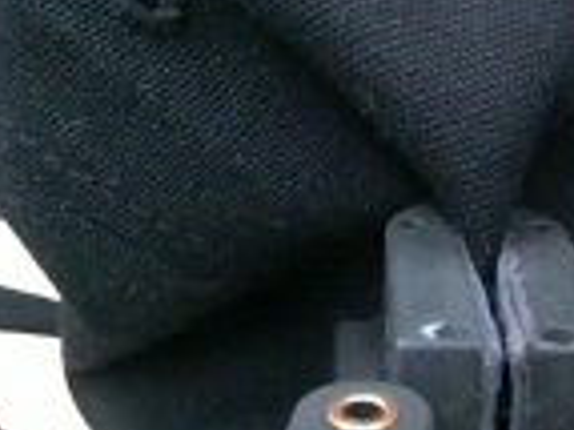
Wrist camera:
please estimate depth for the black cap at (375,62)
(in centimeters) Seen from the camera, the black cap at (375,62) lies at a depth of 8.8 cm.
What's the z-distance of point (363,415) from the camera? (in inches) Looking through the camera, point (363,415) is about 2.8 in away.
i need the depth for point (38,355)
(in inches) The distance from the camera to point (38,355) is 20.4 in.
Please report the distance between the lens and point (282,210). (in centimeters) Point (282,210) appears at a camera distance of 10.5 cm.
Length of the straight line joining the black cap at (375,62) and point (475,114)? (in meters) As the crow flies, the black cap at (375,62) to point (475,114) is 0.012 m.
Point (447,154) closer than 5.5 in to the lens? Yes.
